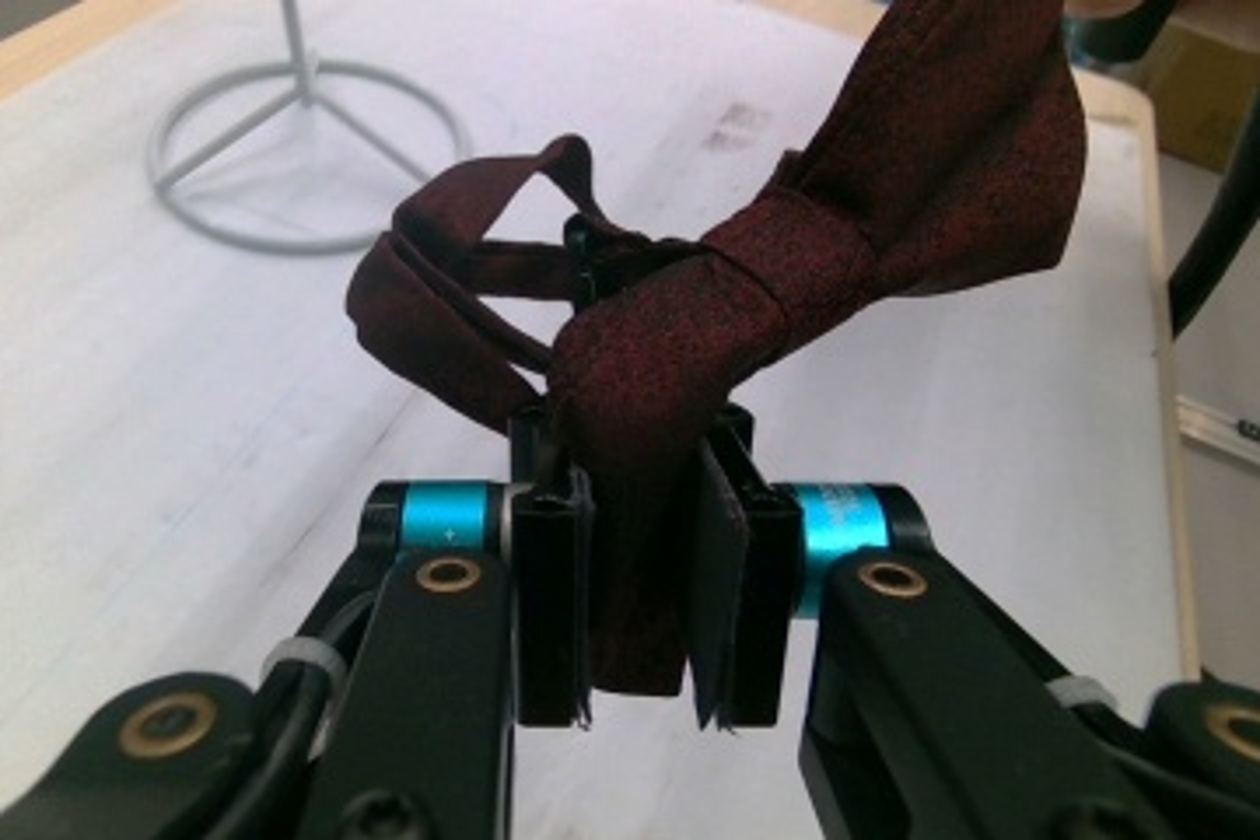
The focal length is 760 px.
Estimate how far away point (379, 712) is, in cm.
5.4
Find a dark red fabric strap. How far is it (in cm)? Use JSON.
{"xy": [922, 201], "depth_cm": 9.2}
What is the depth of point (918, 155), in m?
0.090
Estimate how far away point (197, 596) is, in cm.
21.8
